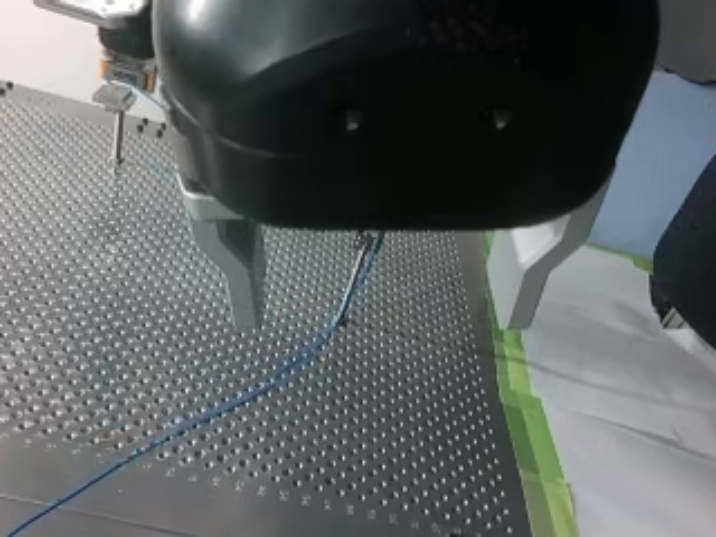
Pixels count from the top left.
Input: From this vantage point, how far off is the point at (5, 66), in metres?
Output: The point at (5, 66) sits about 1.502 metres away.
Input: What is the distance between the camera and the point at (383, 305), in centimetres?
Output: 85.9 centimetres.
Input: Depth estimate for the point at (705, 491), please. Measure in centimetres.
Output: Around 76.0 centimetres.
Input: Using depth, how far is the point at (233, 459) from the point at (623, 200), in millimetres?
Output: They're about 1008 millimetres apart.
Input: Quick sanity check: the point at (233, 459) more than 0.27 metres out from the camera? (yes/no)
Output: yes
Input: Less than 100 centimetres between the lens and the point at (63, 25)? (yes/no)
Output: no
